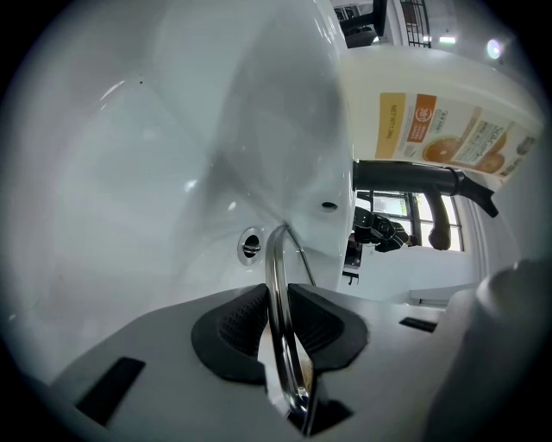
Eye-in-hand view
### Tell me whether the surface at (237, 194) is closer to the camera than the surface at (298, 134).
No

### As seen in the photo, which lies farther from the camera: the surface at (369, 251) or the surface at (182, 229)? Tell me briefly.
The surface at (369, 251), by depth.

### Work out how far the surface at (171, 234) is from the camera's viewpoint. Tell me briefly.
Roughly 9.1 cm from the viewpoint.

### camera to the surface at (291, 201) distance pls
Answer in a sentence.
The depth is 17.0 cm.

